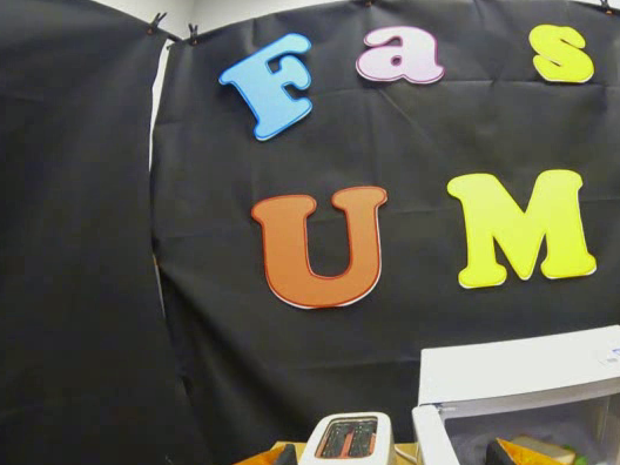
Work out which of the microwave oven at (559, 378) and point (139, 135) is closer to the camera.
The microwave oven at (559, 378) is in front.
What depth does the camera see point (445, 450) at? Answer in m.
Depth: 0.262 m.
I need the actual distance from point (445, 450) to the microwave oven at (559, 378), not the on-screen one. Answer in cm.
Just about 20.5 cm.
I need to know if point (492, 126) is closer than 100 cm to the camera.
Yes.
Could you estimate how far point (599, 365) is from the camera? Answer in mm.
Close to 351 mm.
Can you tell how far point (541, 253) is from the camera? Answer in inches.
Depth: 27.9 in.
